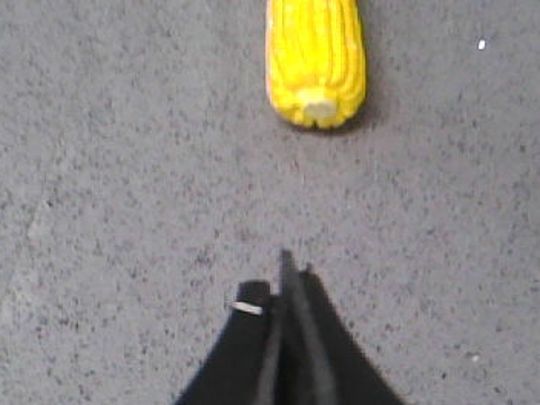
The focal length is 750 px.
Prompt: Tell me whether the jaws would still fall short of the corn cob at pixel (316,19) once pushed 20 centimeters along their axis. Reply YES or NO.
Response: YES

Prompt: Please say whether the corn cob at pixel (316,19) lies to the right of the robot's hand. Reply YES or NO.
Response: YES

